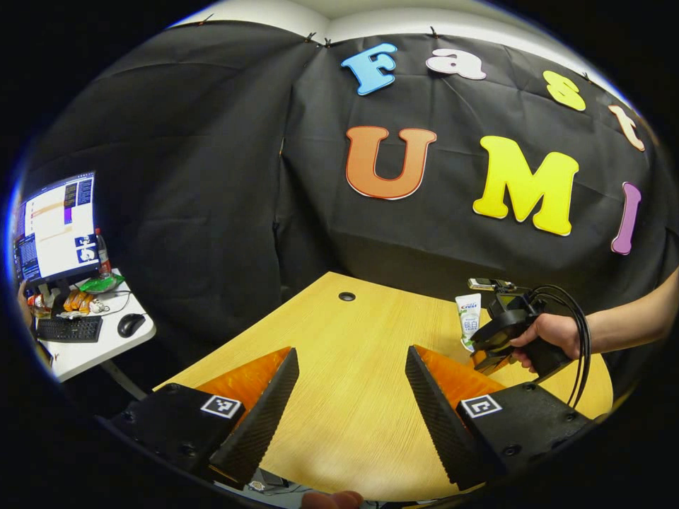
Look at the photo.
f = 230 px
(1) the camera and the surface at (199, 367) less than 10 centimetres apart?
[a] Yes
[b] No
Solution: [b]
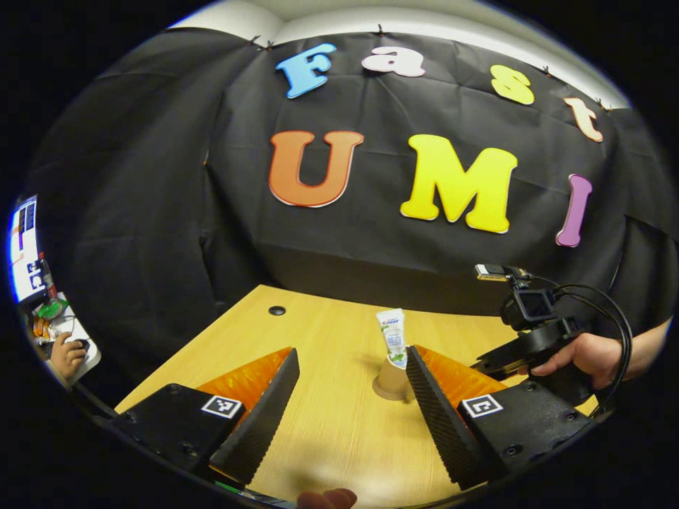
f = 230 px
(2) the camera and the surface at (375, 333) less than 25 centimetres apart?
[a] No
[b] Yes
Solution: [a]
